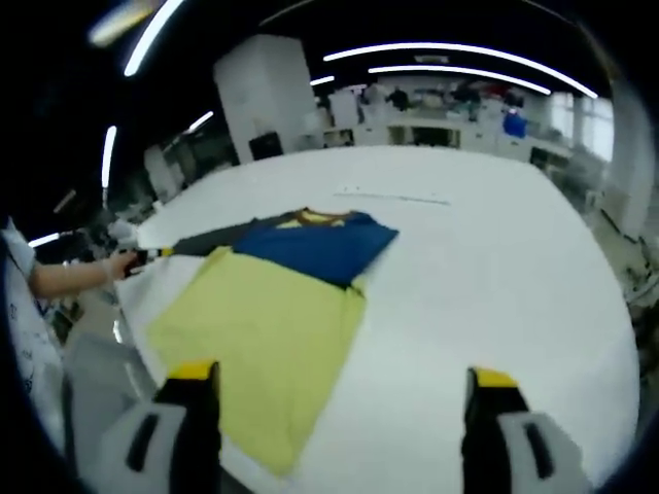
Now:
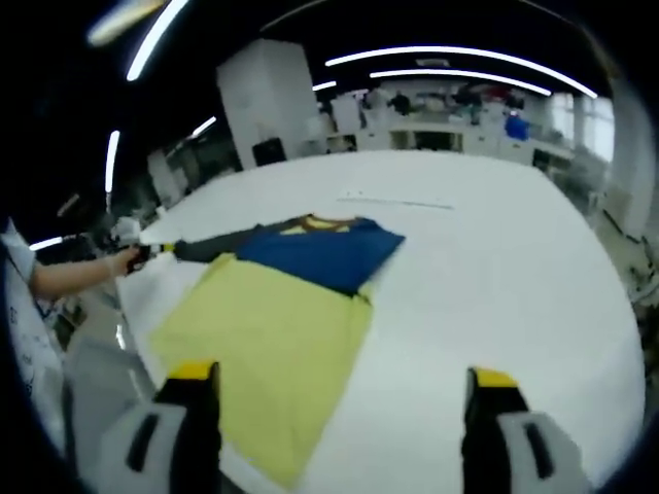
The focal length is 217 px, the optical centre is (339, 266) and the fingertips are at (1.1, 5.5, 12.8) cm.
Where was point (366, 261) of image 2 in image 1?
[361, 255]
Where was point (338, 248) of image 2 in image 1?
[333, 242]
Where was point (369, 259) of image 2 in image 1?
[363, 253]
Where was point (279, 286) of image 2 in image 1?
[275, 280]
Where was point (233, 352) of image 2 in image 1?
[230, 346]
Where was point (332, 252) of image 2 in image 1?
[327, 246]
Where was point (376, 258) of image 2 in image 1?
[370, 252]
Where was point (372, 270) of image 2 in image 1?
[366, 263]
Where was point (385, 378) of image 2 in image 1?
[378, 370]
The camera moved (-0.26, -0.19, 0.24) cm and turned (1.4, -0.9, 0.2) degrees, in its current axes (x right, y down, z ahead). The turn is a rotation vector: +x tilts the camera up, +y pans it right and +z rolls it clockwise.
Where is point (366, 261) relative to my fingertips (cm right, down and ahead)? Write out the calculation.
Same point in image 1: (361, 255)
Lens distortion: small
Without the rotation = (361, 255) rotated by (-1.4, 0.9, -0.2) degrees = (364, 260)
Parallax in x = 364 - 366 = -2 px, too small to triangulate
Depth by eye ≈ 31.6 cm
Right of the camera ≈ 4.1 cm
Down from the camera ≈ -0.8 cm
Offset = (right, down, depth) - fingertips = (4.1, -0.8, 31.6) - (1.1, 5.5, 12.8) = (3.0, -6.3, 18.8) cm
Between the fingers? no
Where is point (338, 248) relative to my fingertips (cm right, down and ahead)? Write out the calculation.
Same point in image 1: (333, 242)
Lens distortion: small
Without the rotation = (333, 242) rotated by (-1.4, 0.9, -0.2) degrees = (336, 247)
Parallax in x = 336 - 338 = -2 px, too small to triangulate
Depth by eye ≈ 36.4 cm
Right of the camera = (x - centre x) × depth / focal length = (338 - 339) × 36.4 / 217 = -0.2 cm
Down from the camera = (y - centre y) × depth / focal length = (248 - 266) × 36.4 / 217 = -3.0 cm
Offset = (right, down, depth) - fingertips = (-0.2, -3.0, 36.4) - (1.1, 5.5, 12.8) = (-1.3, -8.5, 23.6) cm
Between the fingers? no
